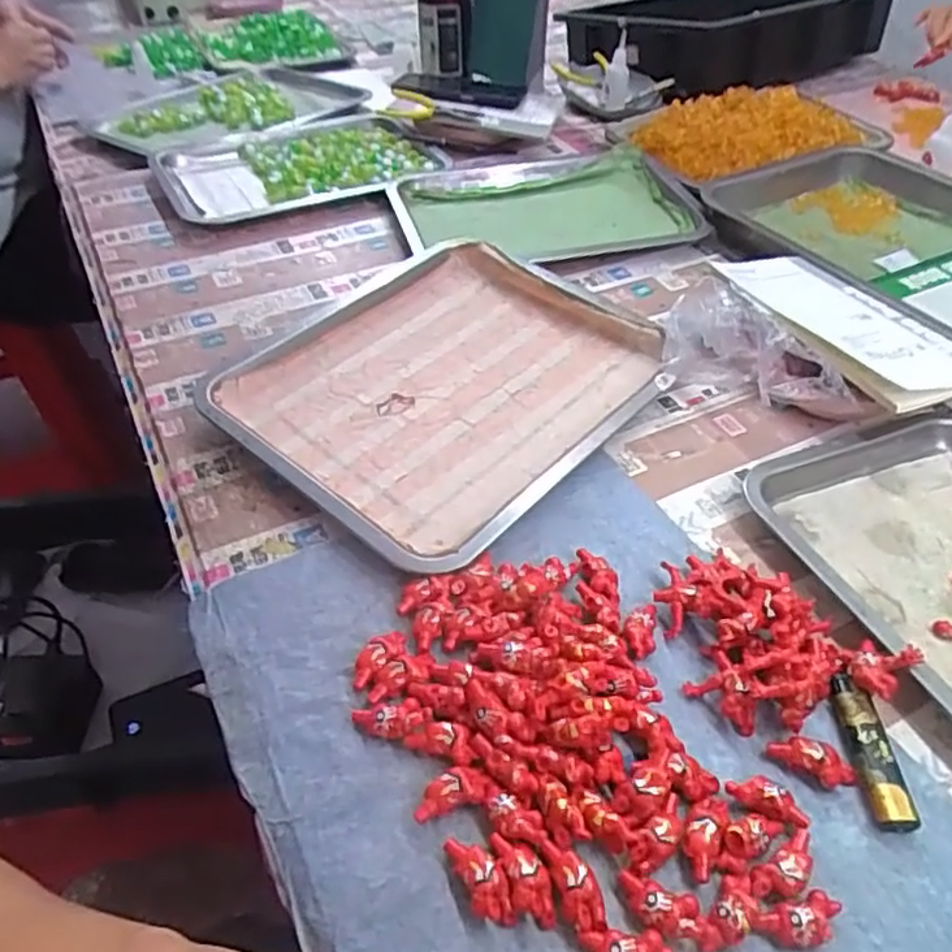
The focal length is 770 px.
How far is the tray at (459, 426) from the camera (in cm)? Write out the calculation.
Edges: (328, 516), (582, 288)
Real size ≈ 26.5 cm
Size in the image = √((582 - 328)² + (516 - 288)²) = 341 px
Distance = focal length × real size / size in the image = 770 × 26.5 / 341 = 59.8 cm
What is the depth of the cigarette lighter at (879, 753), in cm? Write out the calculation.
Edges: (838, 673), (900, 831)
Real size ≈ 8.7 cm
Size in the image = √((900 - 838)² + (831 - 673)²) = 170 px
Distance = focal length × real size / size in the image = 770 × 8.7 / 170 = 39.4 cm
